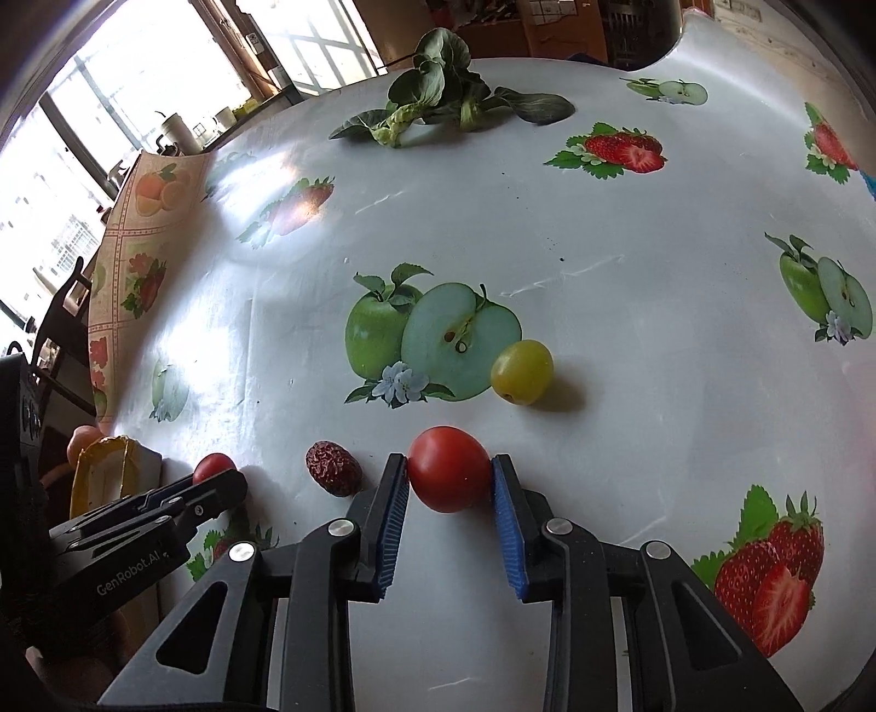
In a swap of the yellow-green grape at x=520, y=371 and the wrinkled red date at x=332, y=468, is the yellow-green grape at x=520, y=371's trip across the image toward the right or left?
left
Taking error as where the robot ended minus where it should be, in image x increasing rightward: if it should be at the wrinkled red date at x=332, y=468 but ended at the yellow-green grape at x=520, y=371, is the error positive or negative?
positive
